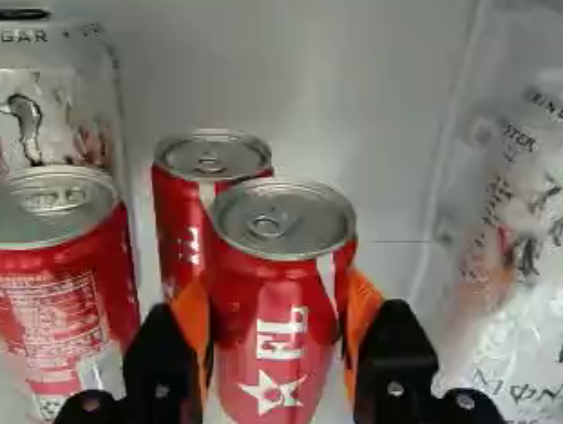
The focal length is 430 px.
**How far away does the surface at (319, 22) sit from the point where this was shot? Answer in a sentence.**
The range from the camera to the surface at (319, 22) is 26.4 cm.

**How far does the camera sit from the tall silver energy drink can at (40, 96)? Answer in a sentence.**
The z-distance from the camera to the tall silver energy drink can at (40, 96) is 16.6 cm.

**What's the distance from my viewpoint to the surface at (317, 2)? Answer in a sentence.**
The surface at (317, 2) sits 25.9 cm from the camera.

